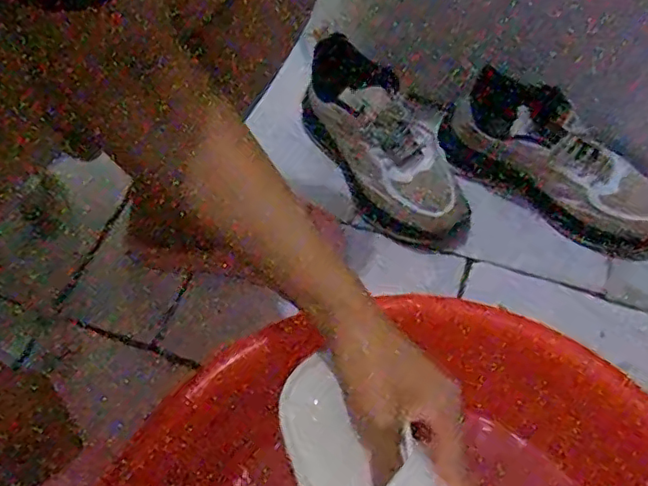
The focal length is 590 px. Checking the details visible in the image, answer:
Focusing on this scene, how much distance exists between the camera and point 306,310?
0.404 metres

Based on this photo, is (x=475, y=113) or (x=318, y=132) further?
(x=318, y=132)

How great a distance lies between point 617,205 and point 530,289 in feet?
0.425

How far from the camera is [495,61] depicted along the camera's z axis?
562mm

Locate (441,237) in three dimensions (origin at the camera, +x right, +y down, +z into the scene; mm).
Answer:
(131, -6, 656)

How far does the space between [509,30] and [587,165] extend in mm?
179

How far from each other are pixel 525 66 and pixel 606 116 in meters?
0.087

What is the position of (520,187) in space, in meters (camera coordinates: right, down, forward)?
(0.222, -0.063, 0.665)

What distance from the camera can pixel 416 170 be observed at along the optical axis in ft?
2.159

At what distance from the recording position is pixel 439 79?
616 mm

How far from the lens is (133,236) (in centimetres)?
37.5

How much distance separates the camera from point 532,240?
2.206 feet

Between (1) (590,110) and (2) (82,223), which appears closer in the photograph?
(2) (82,223)

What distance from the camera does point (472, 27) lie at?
54.4 cm

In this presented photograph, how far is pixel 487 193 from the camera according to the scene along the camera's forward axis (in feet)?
2.256

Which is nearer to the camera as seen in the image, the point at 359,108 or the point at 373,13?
the point at 373,13

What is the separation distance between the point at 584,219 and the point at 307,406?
1.330 ft

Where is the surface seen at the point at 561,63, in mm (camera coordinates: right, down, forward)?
(209, -158, 518)

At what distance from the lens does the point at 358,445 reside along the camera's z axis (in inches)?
15.07

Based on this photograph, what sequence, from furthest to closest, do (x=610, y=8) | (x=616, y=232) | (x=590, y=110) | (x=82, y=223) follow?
(x=616, y=232) → (x=590, y=110) → (x=610, y=8) → (x=82, y=223)

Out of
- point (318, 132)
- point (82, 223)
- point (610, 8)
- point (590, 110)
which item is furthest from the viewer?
point (318, 132)

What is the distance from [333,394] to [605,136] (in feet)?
1.239
